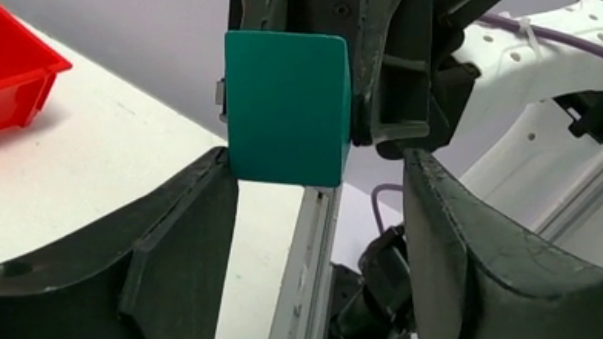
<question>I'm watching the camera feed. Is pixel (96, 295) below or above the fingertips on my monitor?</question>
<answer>Below.</answer>
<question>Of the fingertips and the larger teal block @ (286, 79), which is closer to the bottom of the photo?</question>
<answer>The fingertips.</answer>
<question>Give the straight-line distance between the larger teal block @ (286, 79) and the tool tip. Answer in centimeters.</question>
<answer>3.1 centimeters.</answer>
